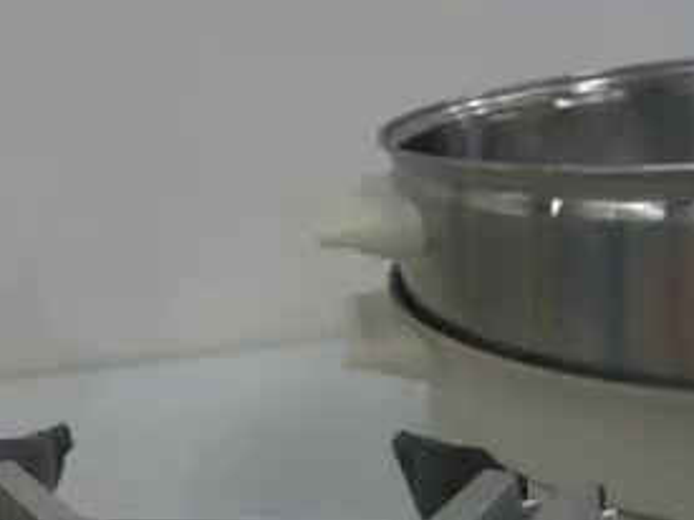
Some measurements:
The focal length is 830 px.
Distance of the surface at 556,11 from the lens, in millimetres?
Roughly 688mm.
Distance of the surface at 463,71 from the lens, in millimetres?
Roughly 694mm.
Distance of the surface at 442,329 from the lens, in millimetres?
Roughly 353mm.
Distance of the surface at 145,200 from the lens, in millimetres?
Roughly 694mm.
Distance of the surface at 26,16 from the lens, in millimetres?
Roughly 649mm.
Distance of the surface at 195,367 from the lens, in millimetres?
Roughly 704mm.
